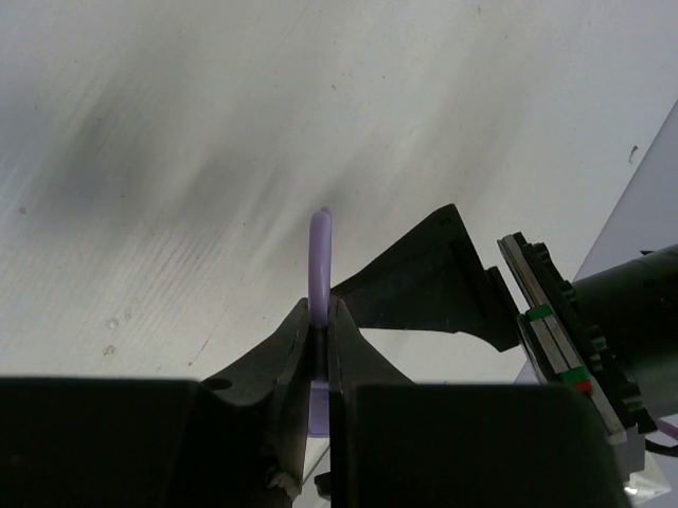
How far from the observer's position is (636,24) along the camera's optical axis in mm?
477

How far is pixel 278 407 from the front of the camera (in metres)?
0.051

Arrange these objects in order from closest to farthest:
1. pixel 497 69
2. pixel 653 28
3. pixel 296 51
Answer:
pixel 296 51
pixel 497 69
pixel 653 28

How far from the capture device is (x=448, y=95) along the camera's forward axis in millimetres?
310

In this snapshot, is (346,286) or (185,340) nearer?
(346,286)

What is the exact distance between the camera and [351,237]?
11.67 inches

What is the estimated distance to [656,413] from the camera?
14.4 centimetres

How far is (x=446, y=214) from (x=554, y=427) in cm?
15.4

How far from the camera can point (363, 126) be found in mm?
268

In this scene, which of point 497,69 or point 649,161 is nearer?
point 497,69

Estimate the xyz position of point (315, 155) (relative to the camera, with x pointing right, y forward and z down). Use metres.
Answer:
(-0.015, 0.251, -0.064)

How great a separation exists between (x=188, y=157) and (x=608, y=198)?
0.656 m

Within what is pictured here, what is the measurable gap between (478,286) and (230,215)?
0.135m

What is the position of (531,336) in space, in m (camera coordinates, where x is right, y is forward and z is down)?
(0.063, 0.135, 0.025)

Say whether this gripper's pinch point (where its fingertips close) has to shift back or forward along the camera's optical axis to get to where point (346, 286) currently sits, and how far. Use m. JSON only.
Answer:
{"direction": "forward", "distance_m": 0.033}

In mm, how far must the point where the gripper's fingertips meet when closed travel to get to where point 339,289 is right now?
35

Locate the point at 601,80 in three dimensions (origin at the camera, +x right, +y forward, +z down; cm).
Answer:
(30.1, 47.1, -20.6)

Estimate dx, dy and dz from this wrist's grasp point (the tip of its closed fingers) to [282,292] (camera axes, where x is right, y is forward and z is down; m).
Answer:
(-0.031, 0.124, 0.005)

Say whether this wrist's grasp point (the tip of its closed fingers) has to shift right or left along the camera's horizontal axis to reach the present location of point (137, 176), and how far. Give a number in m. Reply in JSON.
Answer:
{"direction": "left", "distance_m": 0.087}

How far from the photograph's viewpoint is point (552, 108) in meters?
0.420

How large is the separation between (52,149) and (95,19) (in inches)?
2.13

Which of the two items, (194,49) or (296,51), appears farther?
(296,51)

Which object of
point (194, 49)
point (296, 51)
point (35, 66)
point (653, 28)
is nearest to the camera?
point (35, 66)

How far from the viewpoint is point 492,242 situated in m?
0.436

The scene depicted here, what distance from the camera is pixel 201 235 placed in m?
0.222

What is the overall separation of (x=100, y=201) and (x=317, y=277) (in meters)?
0.122

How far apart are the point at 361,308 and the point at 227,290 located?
0.312 feet
